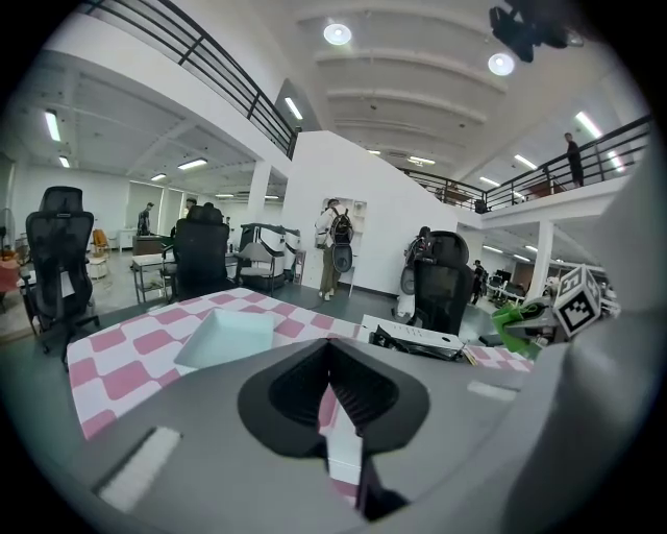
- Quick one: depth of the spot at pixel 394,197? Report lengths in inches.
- About 117.9 in.
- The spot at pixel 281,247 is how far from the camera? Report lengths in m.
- Estimated at 2.599 m.
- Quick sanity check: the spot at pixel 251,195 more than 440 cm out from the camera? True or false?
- false
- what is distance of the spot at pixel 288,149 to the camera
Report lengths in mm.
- Maybe 3432 mm.
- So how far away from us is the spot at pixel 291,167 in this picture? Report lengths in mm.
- 3403 mm or so.
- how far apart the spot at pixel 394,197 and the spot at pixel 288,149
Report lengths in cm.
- 290.2 cm
